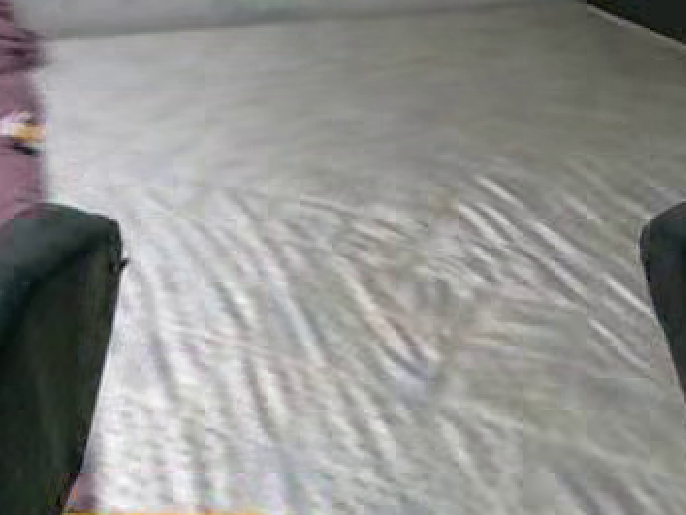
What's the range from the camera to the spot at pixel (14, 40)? 1256 mm.
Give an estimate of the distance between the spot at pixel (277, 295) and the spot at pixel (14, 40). 753 mm.
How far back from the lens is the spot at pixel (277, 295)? 796 mm.
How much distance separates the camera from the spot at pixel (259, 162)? 1043 mm.
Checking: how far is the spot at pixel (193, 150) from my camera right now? 1063 mm.
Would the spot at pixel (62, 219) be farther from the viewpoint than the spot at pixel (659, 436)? No.
